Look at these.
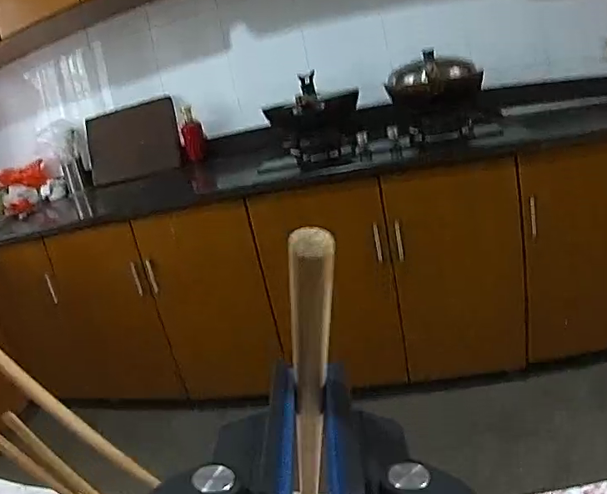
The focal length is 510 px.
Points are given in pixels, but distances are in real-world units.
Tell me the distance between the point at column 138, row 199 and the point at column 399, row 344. Roughly 0.95 metres
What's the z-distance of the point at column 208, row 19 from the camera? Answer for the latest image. Roughly 1.84 metres
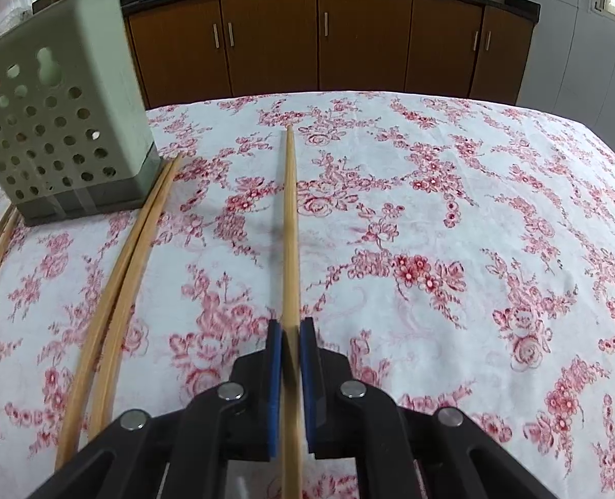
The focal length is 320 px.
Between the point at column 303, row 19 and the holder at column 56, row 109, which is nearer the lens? The holder at column 56, row 109
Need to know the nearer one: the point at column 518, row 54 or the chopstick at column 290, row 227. The chopstick at column 290, row 227
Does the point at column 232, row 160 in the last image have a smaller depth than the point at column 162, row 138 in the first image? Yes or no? Yes
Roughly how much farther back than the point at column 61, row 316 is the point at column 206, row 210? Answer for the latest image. Roughly 0.05 metres
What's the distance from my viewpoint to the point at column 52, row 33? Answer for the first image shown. Roughly 1.80 metres
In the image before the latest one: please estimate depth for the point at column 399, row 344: Roughly 1.53 metres
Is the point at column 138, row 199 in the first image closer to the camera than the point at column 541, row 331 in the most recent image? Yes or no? No
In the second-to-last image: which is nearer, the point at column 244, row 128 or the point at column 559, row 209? The point at column 559, row 209
